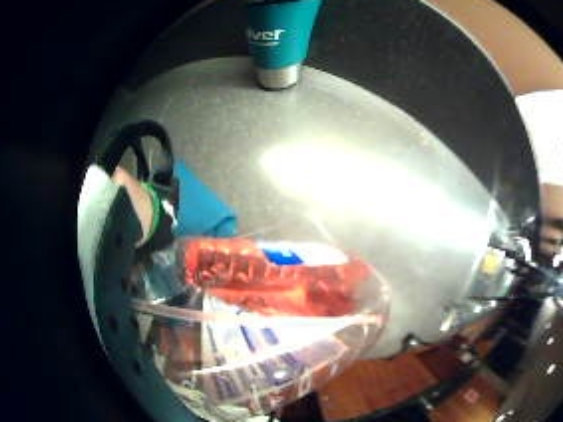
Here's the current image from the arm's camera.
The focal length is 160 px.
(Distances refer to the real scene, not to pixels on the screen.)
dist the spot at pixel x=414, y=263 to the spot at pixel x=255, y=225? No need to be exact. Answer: 0.33 m or so.
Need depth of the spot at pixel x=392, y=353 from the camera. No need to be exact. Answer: Around 0.27 m.
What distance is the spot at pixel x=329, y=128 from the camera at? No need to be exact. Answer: 0.25 m, roughly.
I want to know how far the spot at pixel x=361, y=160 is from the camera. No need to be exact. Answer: Depth: 0.25 m.
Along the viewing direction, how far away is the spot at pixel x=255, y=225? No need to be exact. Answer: It's roughly 0.27 m from the lens.
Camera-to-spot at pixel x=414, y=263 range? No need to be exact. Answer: I'd say 0.25 m.
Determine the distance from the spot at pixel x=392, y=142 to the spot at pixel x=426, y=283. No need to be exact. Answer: It comes to 0.35 m.
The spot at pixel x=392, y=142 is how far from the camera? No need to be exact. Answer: Maybe 0.24 m.
